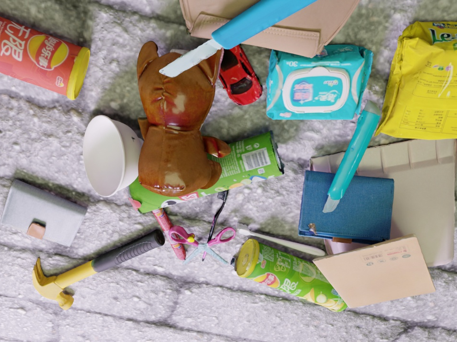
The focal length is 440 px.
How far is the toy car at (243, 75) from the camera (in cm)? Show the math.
Edge pixels: (224, 50), (252, 103)
Actual size ~ 8.1 cm
Size in pixels = sqrt((252 - 224)**2 + (103 - 50)**2) = 60 px
Distance from the camera = focal length * actual size / size in pixels = 440 * 8.1 / 60 = 59.4 cm
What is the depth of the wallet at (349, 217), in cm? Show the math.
Edge pixels: (300, 204), (392, 214)
Actual size ~ 14.0 cm
Size in pixels = sqrt((392 - 300)**2 + (214 - 204)**2) = 93 px
Distance from the camera = focal length * actual size / size in pixels = 440 * 14.0 / 93 = 66.2 cm
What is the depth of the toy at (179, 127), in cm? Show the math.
Edge pixels: (176, 52), (179, 196)
Actual size ~ 19.0 cm
Size in pixels = sqrt((179 - 176)**2 + (196 - 52)**2) = 144 px
Distance from the camera = focal length * actual size / size in pixels = 440 * 19.0 / 144 = 58.1 cm
